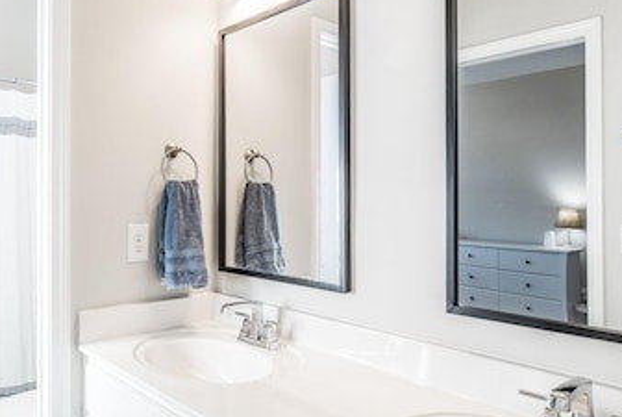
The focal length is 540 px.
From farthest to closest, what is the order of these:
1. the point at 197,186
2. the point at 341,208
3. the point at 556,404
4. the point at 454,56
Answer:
the point at 197,186
the point at 341,208
the point at 454,56
the point at 556,404

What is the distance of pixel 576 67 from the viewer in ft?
3.76

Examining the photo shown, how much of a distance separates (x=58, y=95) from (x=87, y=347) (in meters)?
0.78

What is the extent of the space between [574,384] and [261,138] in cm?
115

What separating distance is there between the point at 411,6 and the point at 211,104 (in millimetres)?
866

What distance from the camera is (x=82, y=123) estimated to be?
1.64 metres

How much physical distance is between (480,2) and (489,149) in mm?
338

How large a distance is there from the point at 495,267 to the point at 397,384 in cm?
37

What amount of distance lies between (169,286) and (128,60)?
2.52ft

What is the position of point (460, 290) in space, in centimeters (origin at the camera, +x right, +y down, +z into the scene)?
(34, 19, 132)

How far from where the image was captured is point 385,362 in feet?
4.76

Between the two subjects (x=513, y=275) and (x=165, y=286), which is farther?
(x=165, y=286)

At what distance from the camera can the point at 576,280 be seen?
116 cm

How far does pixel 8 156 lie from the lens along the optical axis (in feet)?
8.44

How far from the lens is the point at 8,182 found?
2568 millimetres

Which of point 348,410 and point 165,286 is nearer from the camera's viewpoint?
point 348,410

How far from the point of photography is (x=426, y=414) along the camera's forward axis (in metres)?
1.19

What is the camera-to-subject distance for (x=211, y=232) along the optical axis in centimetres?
199

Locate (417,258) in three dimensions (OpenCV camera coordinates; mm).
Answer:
(261, 124, 1422)

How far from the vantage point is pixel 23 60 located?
2.84 m

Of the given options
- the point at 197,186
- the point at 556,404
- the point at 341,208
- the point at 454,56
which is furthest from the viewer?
the point at 197,186

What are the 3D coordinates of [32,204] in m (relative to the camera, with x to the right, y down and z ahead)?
(-1.44, -0.02, 2.66)

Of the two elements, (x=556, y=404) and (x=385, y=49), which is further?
(x=385, y=49)
